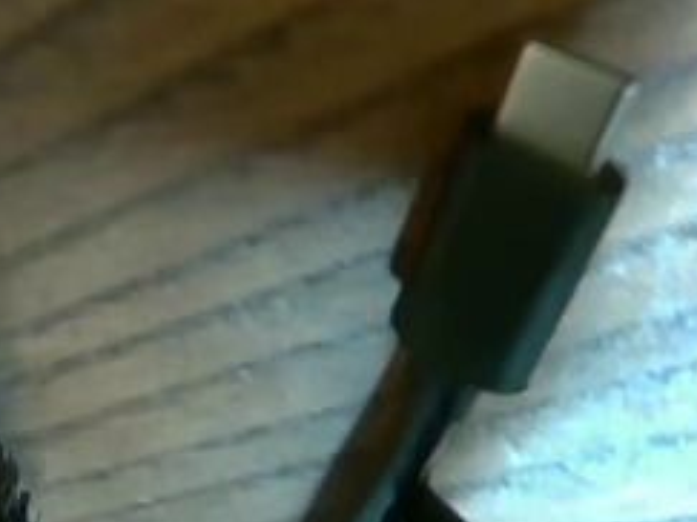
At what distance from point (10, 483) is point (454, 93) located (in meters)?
0.06

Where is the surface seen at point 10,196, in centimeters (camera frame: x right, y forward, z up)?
(-2.9, 7.8, 0.6)

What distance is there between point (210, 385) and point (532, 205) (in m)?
0.04

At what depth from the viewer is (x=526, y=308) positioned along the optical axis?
76 millimetres

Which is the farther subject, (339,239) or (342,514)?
(342,514)

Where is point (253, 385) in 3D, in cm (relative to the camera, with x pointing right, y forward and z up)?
(-0.9, 9.0, -1.2)

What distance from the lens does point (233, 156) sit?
75 mm

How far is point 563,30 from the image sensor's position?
0.07m

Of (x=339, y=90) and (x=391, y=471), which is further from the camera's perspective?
(x=391, y=471)

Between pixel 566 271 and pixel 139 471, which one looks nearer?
pixel 566 271

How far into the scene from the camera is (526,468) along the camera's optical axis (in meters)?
0.10

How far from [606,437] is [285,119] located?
4.4cm

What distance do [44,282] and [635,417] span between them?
0.06m

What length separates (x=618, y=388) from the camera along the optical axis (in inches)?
3.48

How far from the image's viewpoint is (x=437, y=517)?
8.6 centimetres

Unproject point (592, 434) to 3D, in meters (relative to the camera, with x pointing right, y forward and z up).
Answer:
(0.022, 0.092, -0.016)

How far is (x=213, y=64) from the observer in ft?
0.23

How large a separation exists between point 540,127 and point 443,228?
0.01m

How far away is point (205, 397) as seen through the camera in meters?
0.09

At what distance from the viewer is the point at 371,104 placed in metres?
0.07

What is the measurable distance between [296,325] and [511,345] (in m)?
0.02
